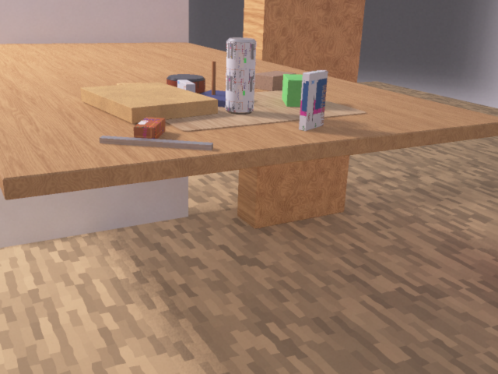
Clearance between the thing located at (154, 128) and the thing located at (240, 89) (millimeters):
174mm
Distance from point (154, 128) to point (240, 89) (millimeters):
241mm
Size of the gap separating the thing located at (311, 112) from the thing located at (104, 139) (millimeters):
191mm
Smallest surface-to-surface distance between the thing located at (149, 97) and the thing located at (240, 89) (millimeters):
19mm
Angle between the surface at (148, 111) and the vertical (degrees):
1 deg
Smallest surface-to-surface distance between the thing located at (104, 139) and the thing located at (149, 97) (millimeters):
109mm
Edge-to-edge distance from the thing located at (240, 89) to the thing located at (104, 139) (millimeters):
228mm
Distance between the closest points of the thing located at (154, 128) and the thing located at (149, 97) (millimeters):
44mm
